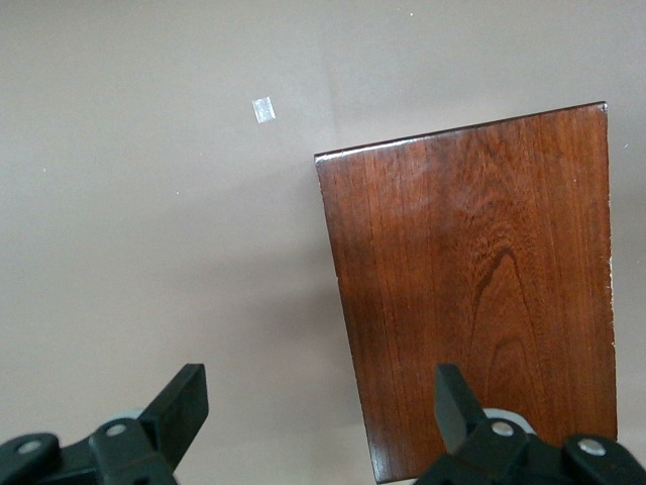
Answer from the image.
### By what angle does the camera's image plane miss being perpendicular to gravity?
around 11°

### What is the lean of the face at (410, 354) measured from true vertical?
around 89°

